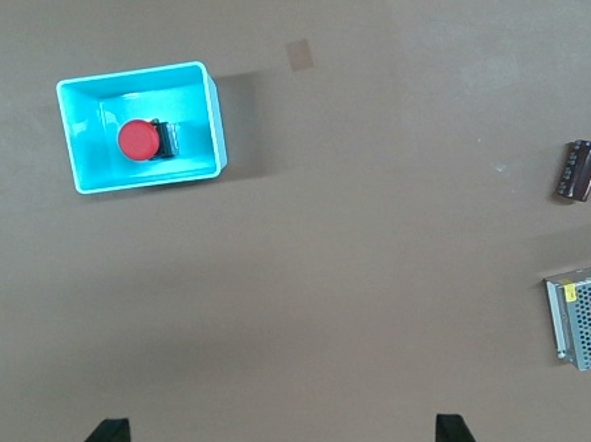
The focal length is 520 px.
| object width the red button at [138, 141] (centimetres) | 3.8 |
